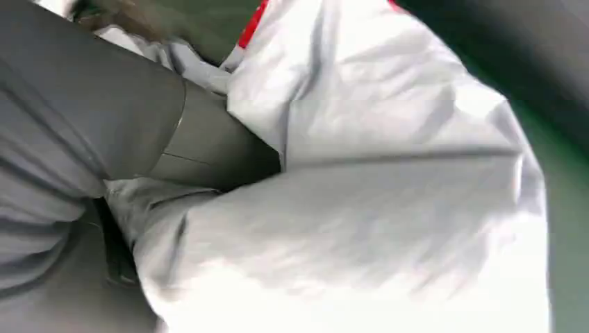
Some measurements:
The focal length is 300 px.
- Estimate depth: the spot at (503, 41). Roughly is fine.
- Approximately 0.10 meters
- If I'm looking through this camera, how far away is the spot at (553, 23)? Roughly is fine.
- Approximately 0.10 meters
- How much distance separates the camera from the spot at (490, 19)? Roughly is fine.
- Approximately 0.10 meters
- Q: distance between the spot at (490, 19) and the spot at (553, 40)? Roughly is fine.
- Approximately 0.02 meters
- Say the depth of the spot at (520, 14). Roughly is fine.
- Approximately 0.10 meters
- Please determine how far apart the spot at (520, 14) and the spot at (553, 23) are. Roughly is fine.
- Approximately 0.01 meters
- Compute the depth of the spot at (509, 38) in camera coordinates. Roughly is fine.
- Approximately 0.10 meters
